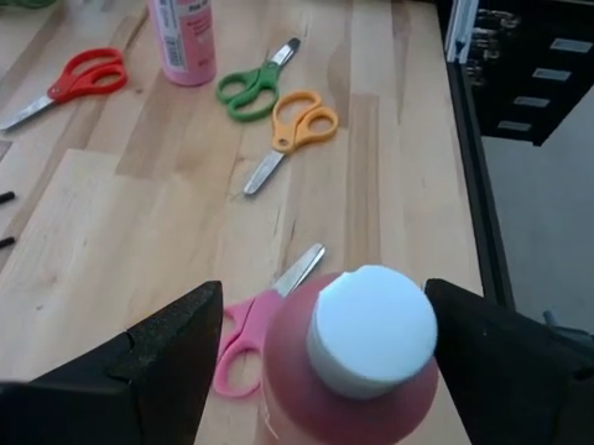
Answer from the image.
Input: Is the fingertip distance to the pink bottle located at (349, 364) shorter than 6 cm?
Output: Yes
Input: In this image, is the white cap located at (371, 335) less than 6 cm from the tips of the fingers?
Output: Yes
